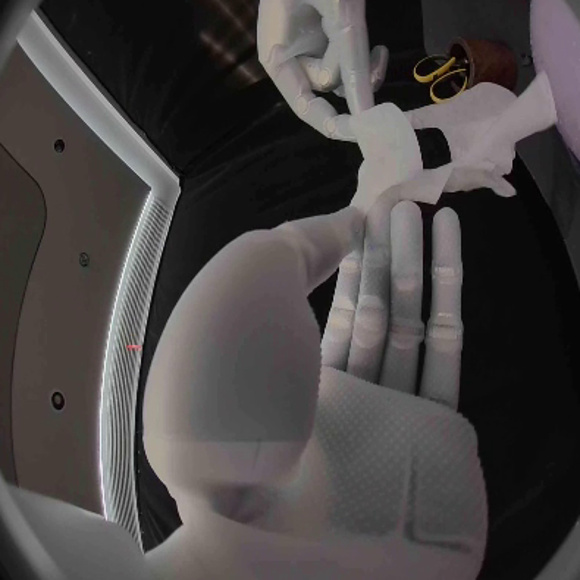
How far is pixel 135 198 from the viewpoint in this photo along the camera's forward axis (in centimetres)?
99.1

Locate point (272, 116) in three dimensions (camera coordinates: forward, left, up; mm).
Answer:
(918, 107, 744)

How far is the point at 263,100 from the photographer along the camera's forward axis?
2.878 ft

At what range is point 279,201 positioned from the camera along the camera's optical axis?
0.723 meters

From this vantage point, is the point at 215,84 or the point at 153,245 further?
the point at 153,245

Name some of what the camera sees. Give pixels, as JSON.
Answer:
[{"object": "mask", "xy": [397, 165]}]

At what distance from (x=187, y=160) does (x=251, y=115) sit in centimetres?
54.4

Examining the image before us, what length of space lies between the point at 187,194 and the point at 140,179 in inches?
12.99

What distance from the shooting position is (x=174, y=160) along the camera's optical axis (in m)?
1.158

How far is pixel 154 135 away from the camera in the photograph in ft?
3.268

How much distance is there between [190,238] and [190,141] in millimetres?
541

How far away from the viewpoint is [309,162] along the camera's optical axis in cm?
70.3

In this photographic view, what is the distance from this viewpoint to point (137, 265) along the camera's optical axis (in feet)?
3.329

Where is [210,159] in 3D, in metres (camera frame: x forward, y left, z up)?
(1.096, 0.507, 0.646)

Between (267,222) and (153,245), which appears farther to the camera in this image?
(153,245)

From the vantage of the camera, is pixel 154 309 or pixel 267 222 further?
pixel 154 309

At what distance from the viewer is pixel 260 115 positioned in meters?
0.939

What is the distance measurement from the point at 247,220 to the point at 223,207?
20.2 centimetres
